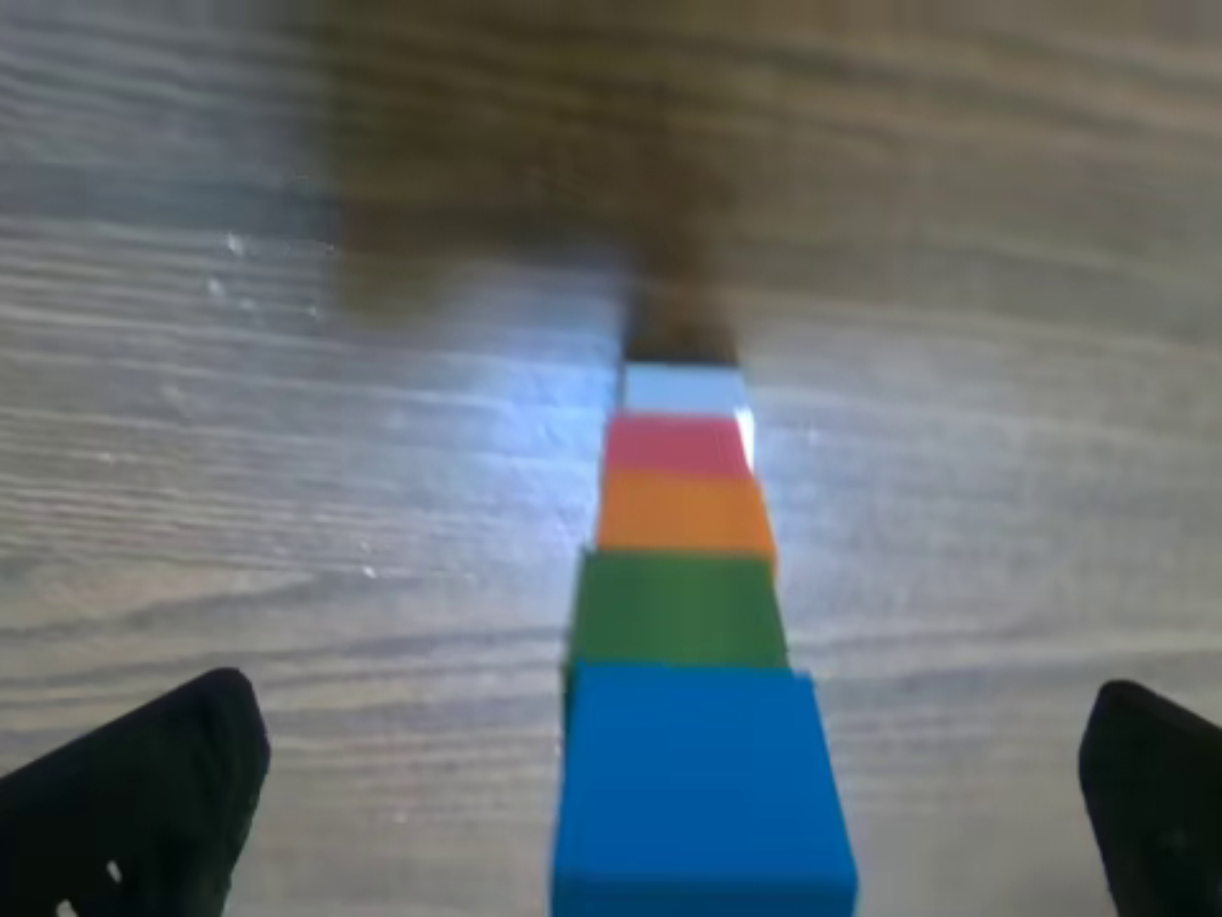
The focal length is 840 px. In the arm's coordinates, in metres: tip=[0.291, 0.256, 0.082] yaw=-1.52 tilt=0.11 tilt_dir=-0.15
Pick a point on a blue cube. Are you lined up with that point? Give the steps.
Blue cube: pixel (703, 831)
Going straight down, the gripper lands at: (665, 723)
Gap right in the picture ≈ 0.003 m
Gap up in the picture ≈ 0.002 m
Picture right, in the arm's axes = (cos(yaw), sin(yaw)) = (cos(-1.52), sin(-1.52)) = (0.051, -0.999)
Picture up, in the arm's axes = (-sin(yaw), cos(yaw)) = (0.999, 0.051)
Move = gap right × picture right + gap up × picture up = 0.003 × (0.051, -0.999) + 0.002 × (0.999, 0.051) = (0.002, -0.003) m
Target = tip + move = (0.291, 0.256) + (0.002, -0.003) = (0.293, 0.253) m
Distance to move = √(0.002² + (-0.003)²) = 0.004 m
Lined up (within 0.02 m)? 0.004 < 0.02, so yes
